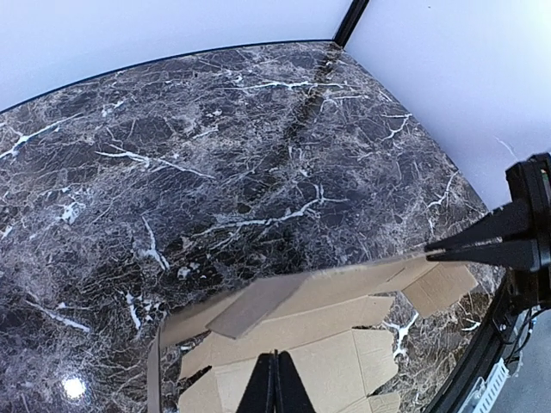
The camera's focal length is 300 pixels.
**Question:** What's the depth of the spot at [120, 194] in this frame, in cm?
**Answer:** 33.2 centimetres from the camera.

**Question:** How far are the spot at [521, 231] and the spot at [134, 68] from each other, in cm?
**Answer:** It comes to 56.8 centimetres.

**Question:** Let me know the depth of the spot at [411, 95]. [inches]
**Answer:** I'd say 26.5 inches.

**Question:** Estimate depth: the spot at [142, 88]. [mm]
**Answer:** 428 millimetres.

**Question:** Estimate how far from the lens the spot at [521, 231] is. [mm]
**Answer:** Depth: 139 millimetres.

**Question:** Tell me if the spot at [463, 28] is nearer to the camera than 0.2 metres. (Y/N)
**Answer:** N

